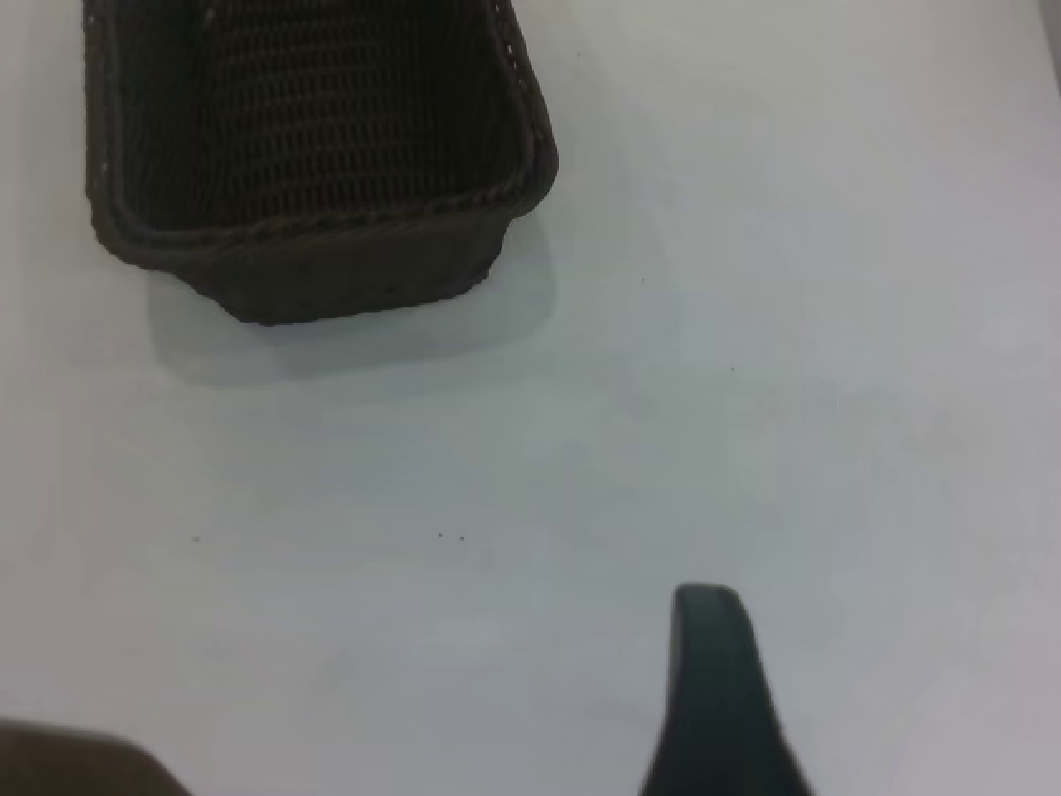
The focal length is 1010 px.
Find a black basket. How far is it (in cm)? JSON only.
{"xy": [317, 158], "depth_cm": 54.8}
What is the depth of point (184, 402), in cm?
48.4
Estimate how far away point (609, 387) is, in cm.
50.1
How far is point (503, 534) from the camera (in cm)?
45.8
